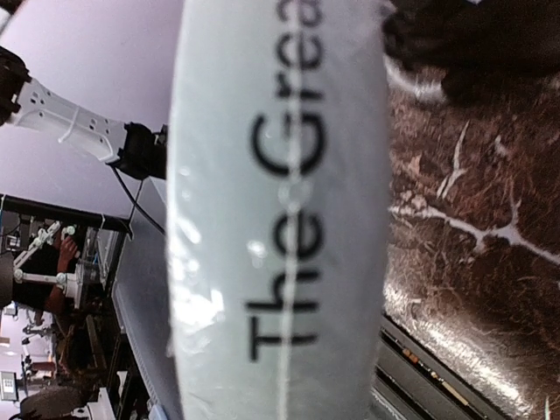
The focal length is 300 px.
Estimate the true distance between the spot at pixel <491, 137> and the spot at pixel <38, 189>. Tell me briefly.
Somewhere around 0.848m.
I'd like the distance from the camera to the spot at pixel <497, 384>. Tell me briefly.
Somewhere near 0.154m.
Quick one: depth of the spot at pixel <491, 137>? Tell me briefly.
Somewhere near 0.194m.
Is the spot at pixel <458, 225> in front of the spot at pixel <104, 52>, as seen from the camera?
Yes
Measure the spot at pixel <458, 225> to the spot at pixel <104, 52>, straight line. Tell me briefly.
Close to 0.722m.
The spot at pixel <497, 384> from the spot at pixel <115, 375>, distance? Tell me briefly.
Estimated: 0.780m.
